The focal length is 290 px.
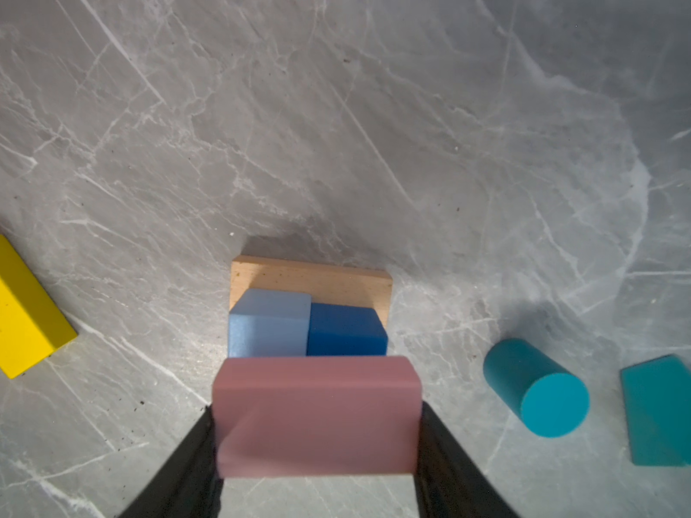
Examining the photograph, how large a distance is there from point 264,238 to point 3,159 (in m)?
0.130

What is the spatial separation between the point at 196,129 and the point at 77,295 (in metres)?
0.103

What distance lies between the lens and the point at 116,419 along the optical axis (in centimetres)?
15.5

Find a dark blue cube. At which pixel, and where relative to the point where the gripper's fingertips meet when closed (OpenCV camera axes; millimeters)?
(345, 331), offset (9, -22, 17)

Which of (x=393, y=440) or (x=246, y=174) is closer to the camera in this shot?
(x=393, y=440)

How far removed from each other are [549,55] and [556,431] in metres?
0.157

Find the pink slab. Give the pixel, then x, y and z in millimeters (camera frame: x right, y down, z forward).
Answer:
(316,415), at (-9, 42, 84)

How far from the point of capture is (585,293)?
16.2cm

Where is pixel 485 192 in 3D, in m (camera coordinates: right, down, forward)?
(0.067, -0.030, 0.147)

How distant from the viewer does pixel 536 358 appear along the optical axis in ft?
0.482

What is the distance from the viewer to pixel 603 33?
0.453ft

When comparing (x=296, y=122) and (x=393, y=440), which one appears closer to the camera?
(x=393, y=440)

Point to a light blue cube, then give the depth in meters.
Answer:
[268, 327], 0.105 meters

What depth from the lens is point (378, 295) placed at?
137 millimetres

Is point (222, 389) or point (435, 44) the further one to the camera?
point (435, 44)

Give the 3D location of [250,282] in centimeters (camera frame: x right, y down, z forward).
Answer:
(-4.4, 1.0, 13.1)

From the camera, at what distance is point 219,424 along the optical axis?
81mm

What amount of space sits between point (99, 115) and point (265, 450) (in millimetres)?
153

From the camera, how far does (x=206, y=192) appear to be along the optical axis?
0.444 ft

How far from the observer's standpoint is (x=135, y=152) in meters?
0.129
